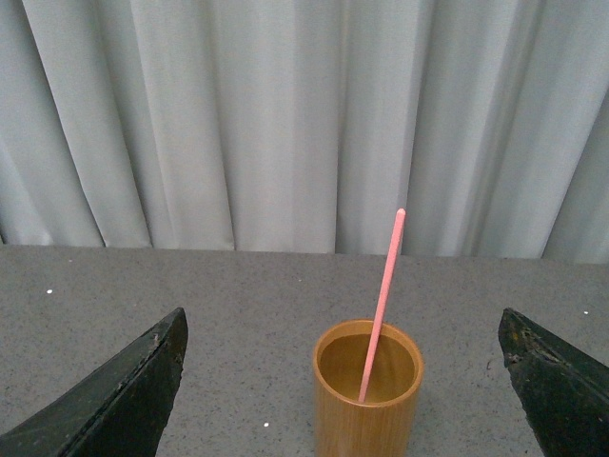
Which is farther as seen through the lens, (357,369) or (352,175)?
(352,175)

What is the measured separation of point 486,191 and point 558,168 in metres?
0.105

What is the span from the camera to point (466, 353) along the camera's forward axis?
45.1 centimetres

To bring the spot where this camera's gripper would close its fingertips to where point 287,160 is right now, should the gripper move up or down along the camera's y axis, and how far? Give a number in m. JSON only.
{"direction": "up", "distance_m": 0.129}

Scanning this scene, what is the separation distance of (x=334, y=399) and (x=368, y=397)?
0.309 ft

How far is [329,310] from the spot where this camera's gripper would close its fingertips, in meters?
0.425

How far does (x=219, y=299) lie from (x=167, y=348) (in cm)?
46.3

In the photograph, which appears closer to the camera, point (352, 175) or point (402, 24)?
point (402, 24)

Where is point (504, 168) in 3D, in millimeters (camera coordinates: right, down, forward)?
(323, -105, 608)

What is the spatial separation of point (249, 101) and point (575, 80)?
1.452 feet

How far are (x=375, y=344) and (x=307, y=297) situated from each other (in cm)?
23.8

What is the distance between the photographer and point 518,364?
9.2cm

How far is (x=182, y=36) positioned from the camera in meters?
0.471

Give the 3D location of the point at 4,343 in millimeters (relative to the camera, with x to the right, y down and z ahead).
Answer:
(-373, 136, 465)

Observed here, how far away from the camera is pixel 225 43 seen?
0.497 meters

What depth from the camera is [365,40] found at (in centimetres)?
49.6

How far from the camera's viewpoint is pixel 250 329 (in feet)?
1.589

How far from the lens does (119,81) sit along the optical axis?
0.532 metres

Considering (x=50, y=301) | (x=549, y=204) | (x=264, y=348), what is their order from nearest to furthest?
(x=264, y=348)
(x=50, y=301)
(x=549, y=204)

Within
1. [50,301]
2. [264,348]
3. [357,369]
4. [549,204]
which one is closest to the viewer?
[357,369]

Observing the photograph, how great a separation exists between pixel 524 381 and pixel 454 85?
20.69 inches

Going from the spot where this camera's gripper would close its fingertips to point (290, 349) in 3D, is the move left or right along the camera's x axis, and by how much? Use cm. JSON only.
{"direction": "left", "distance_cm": 2.5}

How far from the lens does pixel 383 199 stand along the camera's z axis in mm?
594

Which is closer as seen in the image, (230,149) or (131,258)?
(230,149)

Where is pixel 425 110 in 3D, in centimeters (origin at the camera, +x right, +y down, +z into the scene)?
(17.5, -17.8, 54.8)

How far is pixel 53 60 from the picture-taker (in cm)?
47.8

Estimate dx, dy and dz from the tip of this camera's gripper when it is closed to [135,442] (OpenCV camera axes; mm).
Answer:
(-42, 20, -24)
